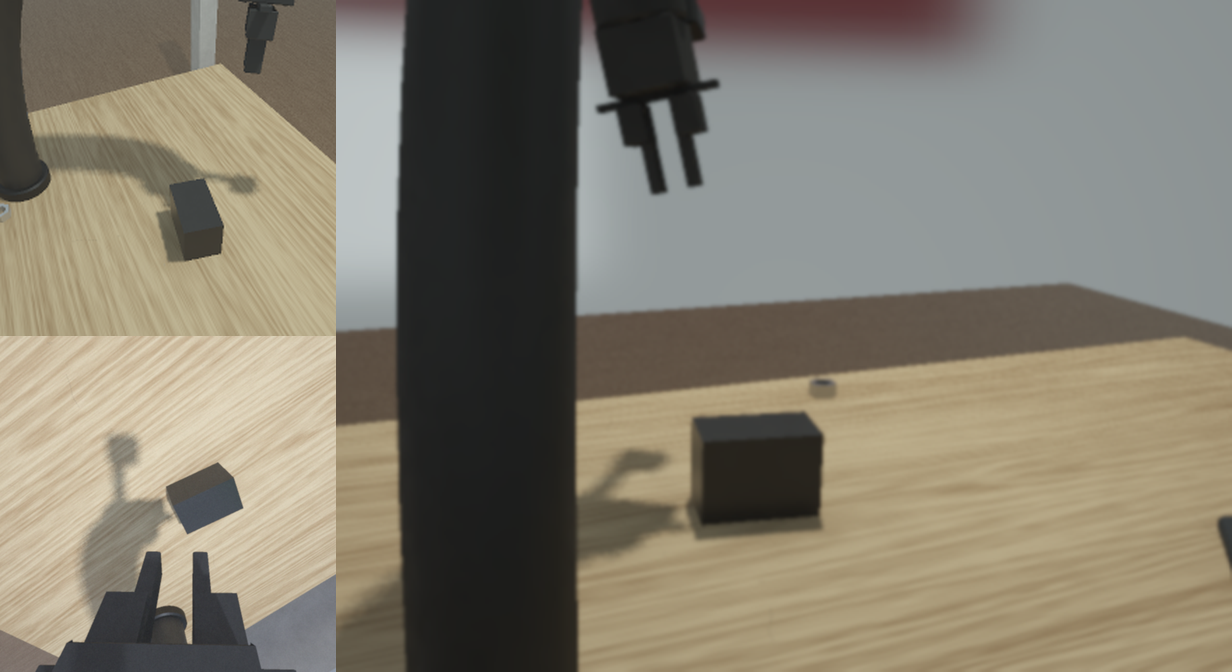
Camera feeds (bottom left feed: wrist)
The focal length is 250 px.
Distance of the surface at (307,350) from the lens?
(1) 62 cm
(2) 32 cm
2

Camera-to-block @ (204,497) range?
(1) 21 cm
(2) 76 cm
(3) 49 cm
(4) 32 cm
4

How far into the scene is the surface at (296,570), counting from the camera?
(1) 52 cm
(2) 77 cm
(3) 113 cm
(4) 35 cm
1

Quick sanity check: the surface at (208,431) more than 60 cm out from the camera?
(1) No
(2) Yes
1

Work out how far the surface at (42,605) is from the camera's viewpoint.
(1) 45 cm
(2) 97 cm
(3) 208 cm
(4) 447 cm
1

